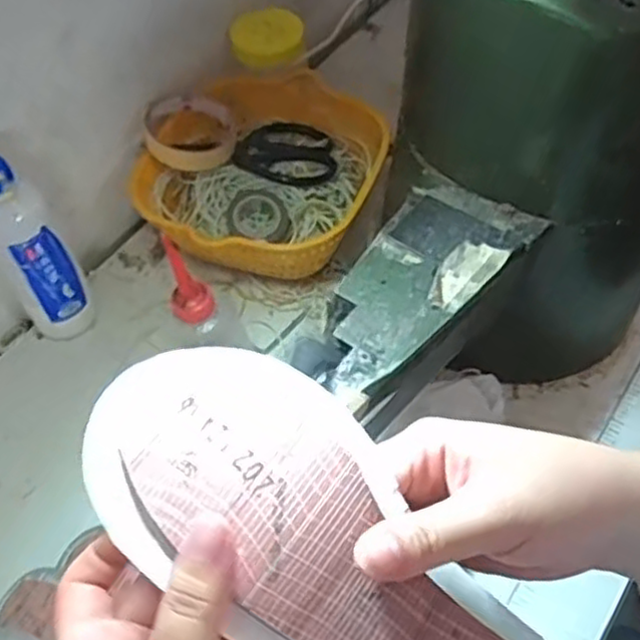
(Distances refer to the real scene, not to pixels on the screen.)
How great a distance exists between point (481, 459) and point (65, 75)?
0.478m

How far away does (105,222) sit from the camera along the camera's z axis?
0.677 metres

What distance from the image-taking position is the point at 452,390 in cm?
57.7

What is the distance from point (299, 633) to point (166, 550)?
2.19 inches

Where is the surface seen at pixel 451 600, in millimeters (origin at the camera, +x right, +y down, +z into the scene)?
(51, 108, 270)

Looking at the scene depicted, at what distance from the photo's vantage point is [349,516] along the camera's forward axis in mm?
263

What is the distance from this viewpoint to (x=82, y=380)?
0.615 metres

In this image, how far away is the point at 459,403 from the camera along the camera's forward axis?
0.573m

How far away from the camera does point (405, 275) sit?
1.423ft

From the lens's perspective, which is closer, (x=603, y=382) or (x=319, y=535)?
(x=319, y=535)

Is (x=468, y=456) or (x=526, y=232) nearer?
(x=468, y=456)

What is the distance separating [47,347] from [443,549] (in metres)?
0.477

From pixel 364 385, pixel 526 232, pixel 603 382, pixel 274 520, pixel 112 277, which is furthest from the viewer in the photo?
pixel 112 277

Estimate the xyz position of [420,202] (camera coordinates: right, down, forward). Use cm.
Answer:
(6.5, -7.6, 47.1)

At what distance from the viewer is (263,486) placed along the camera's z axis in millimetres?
260

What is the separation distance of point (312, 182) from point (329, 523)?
45.7 centimetres

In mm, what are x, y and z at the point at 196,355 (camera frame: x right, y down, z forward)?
(-54, 16, 314)

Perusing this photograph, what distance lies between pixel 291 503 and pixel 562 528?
0.343 ft

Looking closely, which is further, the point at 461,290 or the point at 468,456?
the point at 461,290

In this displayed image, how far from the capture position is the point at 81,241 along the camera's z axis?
2.140 ft

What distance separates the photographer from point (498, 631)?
27.5 centimetres

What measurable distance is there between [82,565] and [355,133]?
52.3cm

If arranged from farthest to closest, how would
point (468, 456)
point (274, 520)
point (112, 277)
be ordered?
point (112, 277) → point (468, 456) → point (274, 520)
